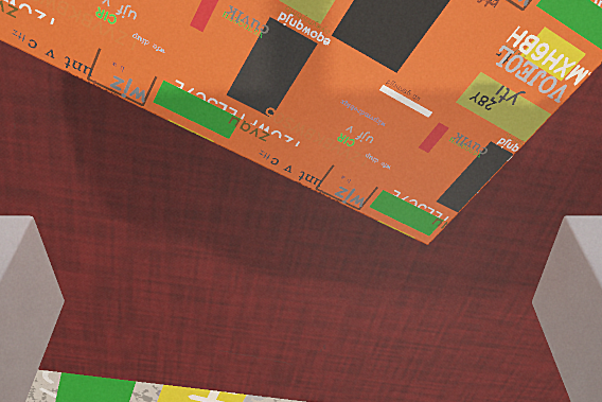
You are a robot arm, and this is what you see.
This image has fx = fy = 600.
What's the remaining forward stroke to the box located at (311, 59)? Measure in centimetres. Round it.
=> Looks like 7 cm.
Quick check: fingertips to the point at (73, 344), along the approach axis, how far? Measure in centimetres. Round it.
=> 9 cm ahead.
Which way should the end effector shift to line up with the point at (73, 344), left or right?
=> The point at (73, 344)? left.
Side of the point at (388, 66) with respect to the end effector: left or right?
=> Right, I think.
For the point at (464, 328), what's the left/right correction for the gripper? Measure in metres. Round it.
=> Maybe 0.07 m to the right.
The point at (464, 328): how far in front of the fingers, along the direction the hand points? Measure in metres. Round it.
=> 0.09 m from the fingertips.
